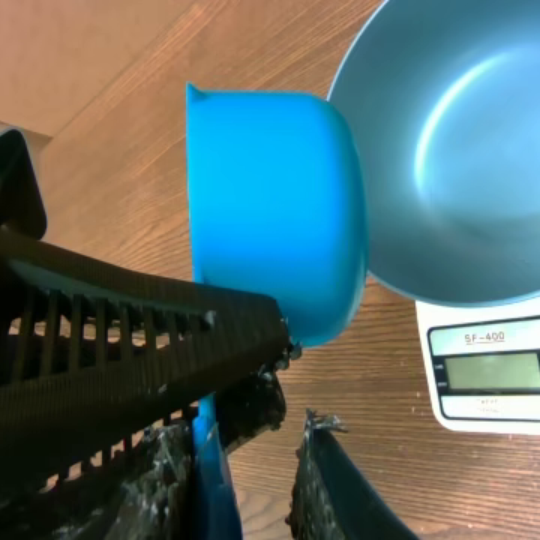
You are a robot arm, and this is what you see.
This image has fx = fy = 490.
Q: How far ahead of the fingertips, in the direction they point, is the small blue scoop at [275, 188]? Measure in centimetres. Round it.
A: 5 cm
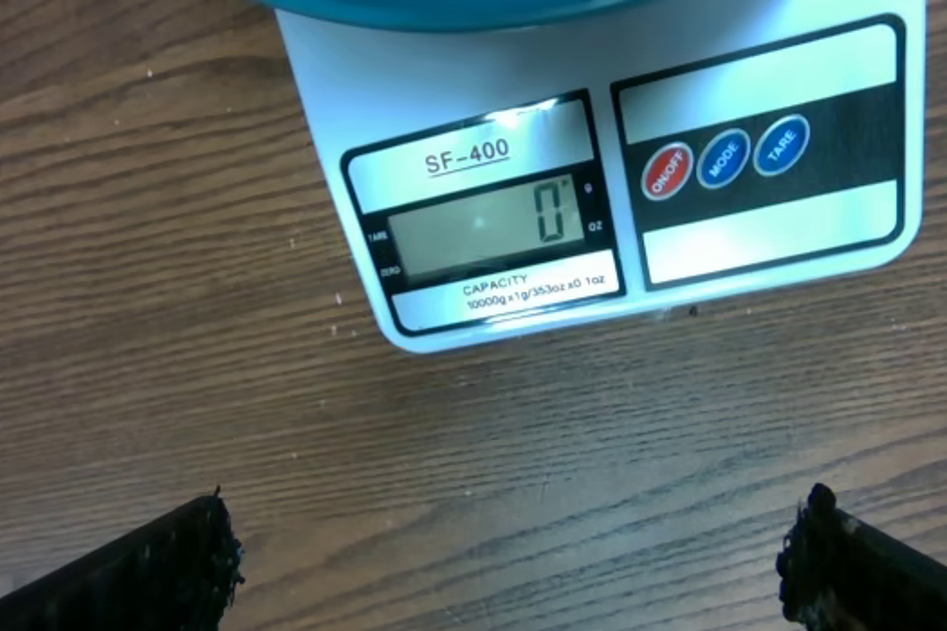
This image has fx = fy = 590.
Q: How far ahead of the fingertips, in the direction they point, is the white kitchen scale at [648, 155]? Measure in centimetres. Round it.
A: 8 cm
